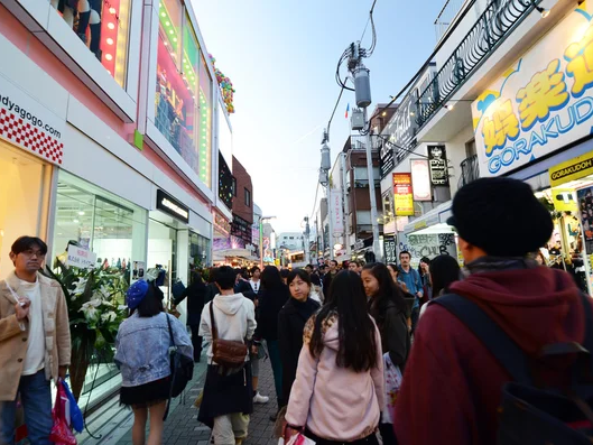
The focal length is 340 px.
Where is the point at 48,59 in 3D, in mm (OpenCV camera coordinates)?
(-3537, -2324, 4943)

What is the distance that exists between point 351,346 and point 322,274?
1473 cm

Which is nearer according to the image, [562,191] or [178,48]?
[562,191]

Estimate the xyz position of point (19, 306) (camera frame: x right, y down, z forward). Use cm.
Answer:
(-241, 73, 302)

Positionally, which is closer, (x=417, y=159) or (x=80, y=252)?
(x=80, y=252)

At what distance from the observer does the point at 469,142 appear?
38.0 feet

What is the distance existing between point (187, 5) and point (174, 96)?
3782mm

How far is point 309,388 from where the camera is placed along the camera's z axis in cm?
246

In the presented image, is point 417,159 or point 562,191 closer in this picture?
point 562,191

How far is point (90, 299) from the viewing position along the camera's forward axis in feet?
13.9

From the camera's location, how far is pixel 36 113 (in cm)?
438

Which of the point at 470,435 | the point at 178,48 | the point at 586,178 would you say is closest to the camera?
the point at 470,435

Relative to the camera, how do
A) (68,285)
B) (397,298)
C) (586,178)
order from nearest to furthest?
(397,298), (68,285), (586,178)

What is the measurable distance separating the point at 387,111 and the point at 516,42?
21820 mm

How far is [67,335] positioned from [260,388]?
3542 millimetres

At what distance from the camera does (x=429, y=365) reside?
3.35ft

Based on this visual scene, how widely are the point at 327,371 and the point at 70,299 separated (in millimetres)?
3408

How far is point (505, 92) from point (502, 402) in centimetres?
884

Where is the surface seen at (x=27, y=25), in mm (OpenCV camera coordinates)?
(-3429, -2518, 4417)

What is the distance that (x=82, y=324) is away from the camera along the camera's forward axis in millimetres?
4202

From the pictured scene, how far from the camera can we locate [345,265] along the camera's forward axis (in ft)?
45.5

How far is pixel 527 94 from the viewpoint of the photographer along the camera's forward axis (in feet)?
23.1

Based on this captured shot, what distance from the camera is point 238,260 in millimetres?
27186
